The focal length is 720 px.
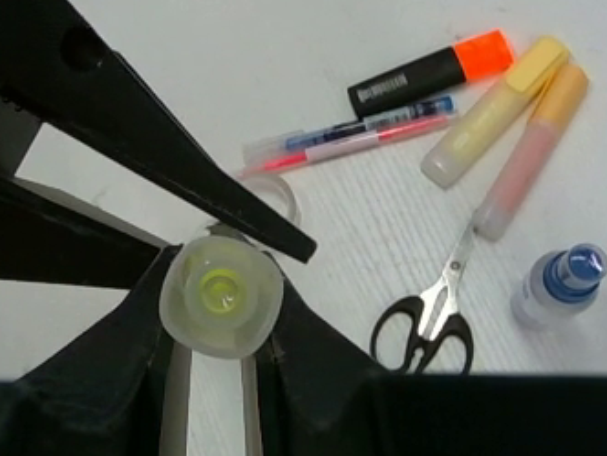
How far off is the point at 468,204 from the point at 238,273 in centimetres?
38.4

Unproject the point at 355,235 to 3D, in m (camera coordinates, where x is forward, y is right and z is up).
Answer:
(0.471, 0.032, -0.004)

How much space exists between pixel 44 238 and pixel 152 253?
0.078ft

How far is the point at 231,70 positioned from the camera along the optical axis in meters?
0.509

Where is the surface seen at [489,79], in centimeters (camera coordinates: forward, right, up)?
(48.1, 12.0, 9.7)

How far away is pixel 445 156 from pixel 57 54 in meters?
0.368

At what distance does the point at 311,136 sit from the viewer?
1.587 ft

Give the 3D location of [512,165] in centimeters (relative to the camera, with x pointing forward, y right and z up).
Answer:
(45.4, 12.6, 3.9)

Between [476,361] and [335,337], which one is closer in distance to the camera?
[335,337]

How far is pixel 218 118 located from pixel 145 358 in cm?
42.7

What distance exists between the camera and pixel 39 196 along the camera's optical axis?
5.18 inches

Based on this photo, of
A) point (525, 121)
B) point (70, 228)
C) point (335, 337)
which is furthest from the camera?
point (525, 121)

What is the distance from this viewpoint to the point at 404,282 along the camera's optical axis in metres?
0.460

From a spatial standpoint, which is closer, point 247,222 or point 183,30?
point 247,222

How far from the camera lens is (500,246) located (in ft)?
1.502

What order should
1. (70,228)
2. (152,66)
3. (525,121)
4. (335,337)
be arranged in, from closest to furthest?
(335,337), (70,228), (525,121), (152,66)

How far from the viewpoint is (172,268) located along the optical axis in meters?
0.103

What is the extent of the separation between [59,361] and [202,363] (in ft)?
1.273

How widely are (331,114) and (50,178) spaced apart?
0.209m

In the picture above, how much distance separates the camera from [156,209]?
1.618 ft

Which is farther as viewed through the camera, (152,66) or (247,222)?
(152,66)

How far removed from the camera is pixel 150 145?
0.142 meters

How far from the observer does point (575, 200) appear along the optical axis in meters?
0.457
